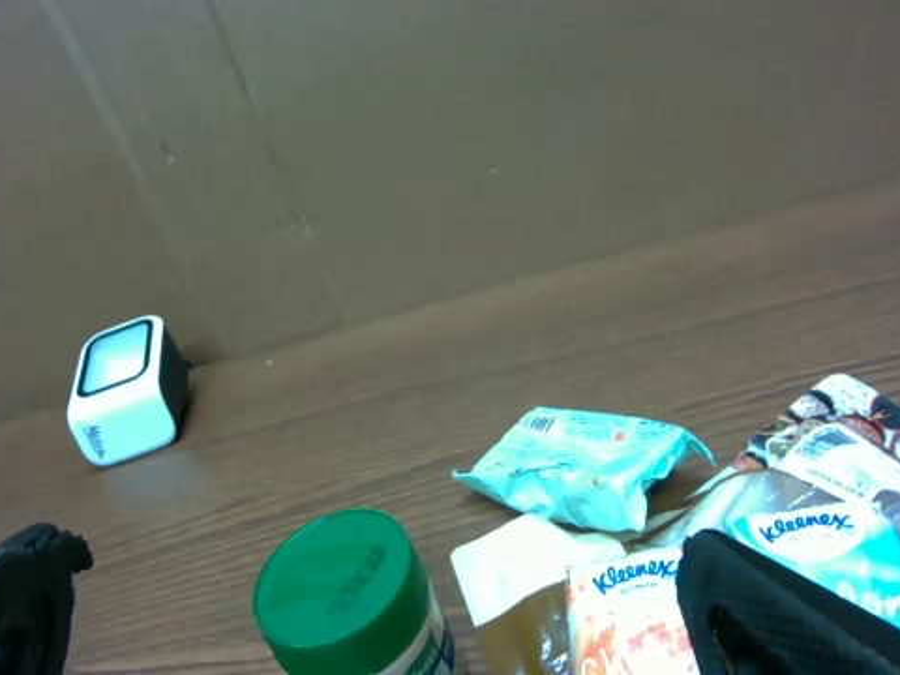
The teal pouch at (572, 467) lies ahead of the gripper tips, along the gripper axis, by 18.7 cm.
The arm's lateral step to align the jaws with the teal pouch at (572, 467) is 9.3 cm to the right.
